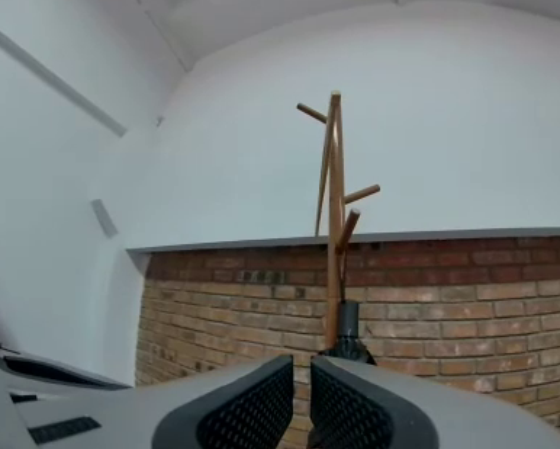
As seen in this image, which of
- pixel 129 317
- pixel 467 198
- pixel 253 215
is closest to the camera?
pixel 467 198

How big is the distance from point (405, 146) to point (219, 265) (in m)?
0.88

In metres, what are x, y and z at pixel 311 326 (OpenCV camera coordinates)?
(0.103, 0.350, 0.703)

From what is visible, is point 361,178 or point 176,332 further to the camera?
point 176,332

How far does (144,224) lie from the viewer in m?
1.10

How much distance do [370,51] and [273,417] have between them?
53.45 inches

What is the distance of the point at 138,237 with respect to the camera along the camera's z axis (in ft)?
3.57

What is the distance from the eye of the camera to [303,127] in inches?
34.15

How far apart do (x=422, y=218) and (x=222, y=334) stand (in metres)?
0.85

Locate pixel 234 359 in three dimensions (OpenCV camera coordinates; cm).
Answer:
(-19.2, 52.5, 77.4)

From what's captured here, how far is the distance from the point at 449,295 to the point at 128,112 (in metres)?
1.95

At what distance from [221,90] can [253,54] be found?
38.2cm

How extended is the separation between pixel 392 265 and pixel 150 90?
1896 millimetres

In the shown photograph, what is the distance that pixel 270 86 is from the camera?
108.3cm

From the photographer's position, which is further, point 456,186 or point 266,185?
point 266,185

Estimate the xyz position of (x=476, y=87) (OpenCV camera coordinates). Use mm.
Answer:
(766, -580, 612)

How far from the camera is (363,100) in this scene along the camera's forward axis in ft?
2.62

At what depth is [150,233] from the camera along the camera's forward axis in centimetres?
104.9

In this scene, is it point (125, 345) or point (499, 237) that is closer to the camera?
point (499, 237)

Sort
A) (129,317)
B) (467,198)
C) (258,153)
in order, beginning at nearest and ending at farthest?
1. (467,198)
2. (258,153)
3. (129,317)

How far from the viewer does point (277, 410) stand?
82 mm

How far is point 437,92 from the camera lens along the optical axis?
0.68 meters

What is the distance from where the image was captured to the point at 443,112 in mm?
637
